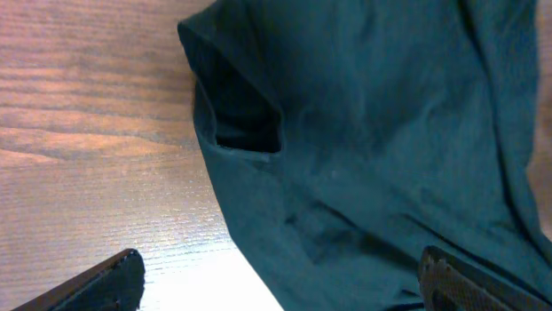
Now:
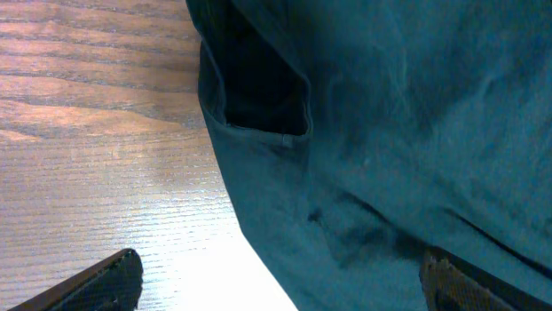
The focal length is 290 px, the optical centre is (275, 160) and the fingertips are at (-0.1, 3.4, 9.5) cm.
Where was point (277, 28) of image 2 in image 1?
[255, 70]
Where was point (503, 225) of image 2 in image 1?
[452, 227]
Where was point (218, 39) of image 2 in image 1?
[210, 79]
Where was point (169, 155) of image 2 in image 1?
[169, 172]
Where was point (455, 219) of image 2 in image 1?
[412, 223]
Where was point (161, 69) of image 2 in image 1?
[163, 103]
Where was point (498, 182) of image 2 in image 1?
[444, 190]
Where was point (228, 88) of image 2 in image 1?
[218, 117]
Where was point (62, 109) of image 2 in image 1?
[81, 136]
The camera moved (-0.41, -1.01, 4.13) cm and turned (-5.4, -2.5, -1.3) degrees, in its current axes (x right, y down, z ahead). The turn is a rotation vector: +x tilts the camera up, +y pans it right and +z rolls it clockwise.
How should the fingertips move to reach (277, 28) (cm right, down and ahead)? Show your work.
Match in image 1: (255, 70)
Lens distortion: small, but the point shifts too little to triangulate reliably
Estimated depth ≈ 19.4 cm
Right of the camera = (x − centre x) × depth / focal length = (277 − 275) × 19.4 / 290 = 0.1 cm
Down from the camera = (y − centre y) × depth / focal length = (28 − 160) × 19.4 / 290 = -8.8 cm
Offset = (right, down, depth) − fingertips = (0.1, -8.8, 19.4) − (-0.1, 3.4, 9.5) = (0.2, -12.2, 9.9) cm
Between the fingers? no
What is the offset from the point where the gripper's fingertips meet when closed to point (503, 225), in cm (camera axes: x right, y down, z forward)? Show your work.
Match in image 1: (452, 227)
Lens distortion: small
Corrected for the turn = (452, 227) rotated by (5.4, 2.5, 1.3) degrees = (465, 204)
Shift in x = 465 − 503 = -38 px
Pixels from centre = 465 − 275 = 190 px
Depth = (focal length × move right − pixels from centre × move ahead) / shift = (290 × (-0.41) − 190 × 4.13) / (-38) = (-118.9 − 784.7) / (-38) = -903.6 / (-38) = 23.8 cm
Right of the camera ≈ 19.0 cm
Down from the camera ≈ 5.4 cm
Offset = (right, down, depth) − fingertips = (19.0, 5.4, 23.8) − (-0.1, 3.4, 9.5) = (19.1, 2.0, 14.3) cm
Between the fingers? no
